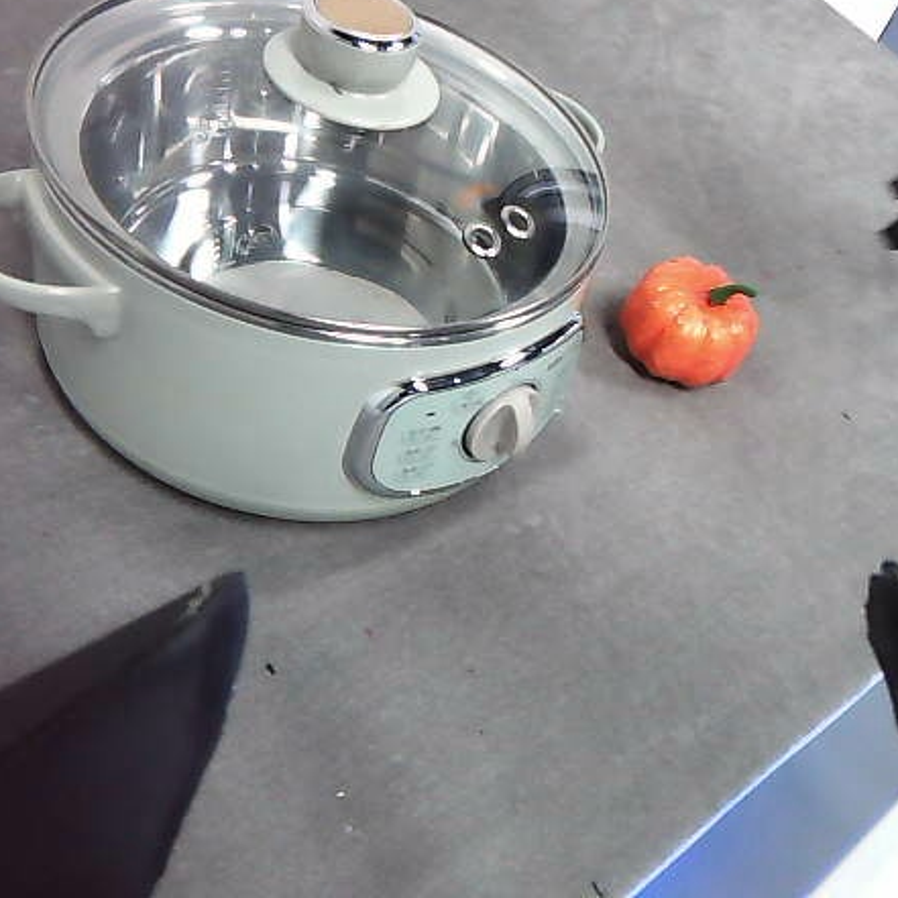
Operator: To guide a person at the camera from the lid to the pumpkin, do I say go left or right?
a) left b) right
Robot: b
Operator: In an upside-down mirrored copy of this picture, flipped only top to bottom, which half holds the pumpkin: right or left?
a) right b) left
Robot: a
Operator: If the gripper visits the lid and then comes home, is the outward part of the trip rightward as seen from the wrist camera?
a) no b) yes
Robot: a
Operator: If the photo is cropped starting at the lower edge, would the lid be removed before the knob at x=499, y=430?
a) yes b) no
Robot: b
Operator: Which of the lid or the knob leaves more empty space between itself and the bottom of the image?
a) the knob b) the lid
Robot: b
